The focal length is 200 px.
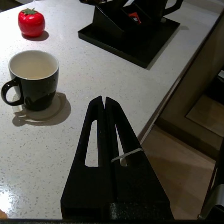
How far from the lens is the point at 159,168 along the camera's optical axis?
4.232 feet

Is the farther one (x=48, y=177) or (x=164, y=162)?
(x=164, y=162)

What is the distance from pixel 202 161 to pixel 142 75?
1.08 metres

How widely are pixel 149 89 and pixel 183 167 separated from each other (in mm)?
974

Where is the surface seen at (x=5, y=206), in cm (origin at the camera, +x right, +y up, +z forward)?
(-15.8, -14.1, 28.1)

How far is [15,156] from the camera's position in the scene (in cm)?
33.5

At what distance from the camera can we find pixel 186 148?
1446mm

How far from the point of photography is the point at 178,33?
2.532 feet

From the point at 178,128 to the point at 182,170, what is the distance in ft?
0.91

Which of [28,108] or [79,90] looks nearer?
[28,108]

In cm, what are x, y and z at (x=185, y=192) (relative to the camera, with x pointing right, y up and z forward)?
(42.2, -47.1, 123.4)

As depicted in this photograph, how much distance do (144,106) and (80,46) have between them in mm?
267

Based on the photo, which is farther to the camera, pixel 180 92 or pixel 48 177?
pixel 180 92

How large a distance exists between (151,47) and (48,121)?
421mm

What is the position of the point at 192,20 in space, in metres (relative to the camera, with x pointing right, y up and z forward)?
(0.328, 0.376, 0.878)

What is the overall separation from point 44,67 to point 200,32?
2.198 ft

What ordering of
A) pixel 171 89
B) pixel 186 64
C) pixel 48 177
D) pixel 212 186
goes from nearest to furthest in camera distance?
pixel 48 177 → pixel 212 186 → pixel 171 89 → pixel 186 64

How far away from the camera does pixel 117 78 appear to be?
53.1 centimetres

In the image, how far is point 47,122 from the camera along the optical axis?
39.7 centimetres

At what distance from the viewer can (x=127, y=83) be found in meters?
0.53

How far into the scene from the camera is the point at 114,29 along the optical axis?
580mm

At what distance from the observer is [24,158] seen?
0.34 metres

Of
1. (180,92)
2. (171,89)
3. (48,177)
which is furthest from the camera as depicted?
(180,92)
